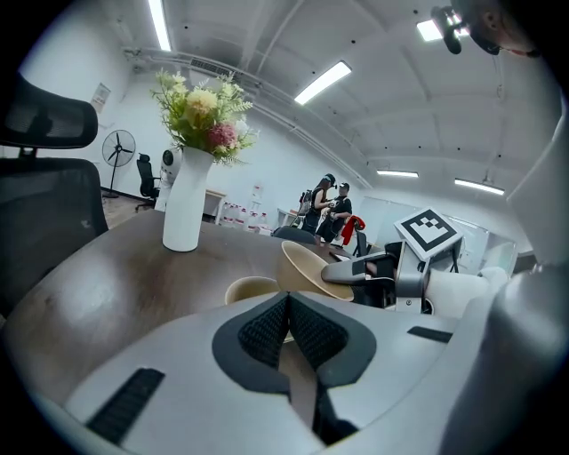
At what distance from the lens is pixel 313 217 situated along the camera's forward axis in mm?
1922

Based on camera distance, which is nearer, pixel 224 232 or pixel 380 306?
pixel 380 306

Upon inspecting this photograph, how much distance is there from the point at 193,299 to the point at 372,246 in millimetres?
4578

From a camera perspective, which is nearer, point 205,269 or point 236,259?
point 205,269

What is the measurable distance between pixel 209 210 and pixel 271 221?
1.556 meters

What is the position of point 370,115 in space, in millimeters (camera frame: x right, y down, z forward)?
(1970, -2583, 2272)

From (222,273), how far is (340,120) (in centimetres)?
427.9

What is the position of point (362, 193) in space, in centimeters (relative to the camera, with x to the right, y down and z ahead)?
(304.1, -130.1, 481.7)

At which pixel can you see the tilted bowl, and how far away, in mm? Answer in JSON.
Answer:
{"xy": [306, 266], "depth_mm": 219}

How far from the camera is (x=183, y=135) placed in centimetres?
18.6

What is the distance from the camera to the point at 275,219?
3.532 meters

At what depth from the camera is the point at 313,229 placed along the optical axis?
195.8 centimetres

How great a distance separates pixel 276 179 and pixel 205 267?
326.3cm

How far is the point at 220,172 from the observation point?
265.6cm

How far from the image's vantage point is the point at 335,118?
2913mm

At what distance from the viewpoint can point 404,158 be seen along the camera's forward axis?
2805 mm

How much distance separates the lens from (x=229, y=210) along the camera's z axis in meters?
2.727

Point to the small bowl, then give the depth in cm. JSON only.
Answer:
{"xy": [251, 289], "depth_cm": 20.4}

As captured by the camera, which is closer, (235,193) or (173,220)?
(173,220)
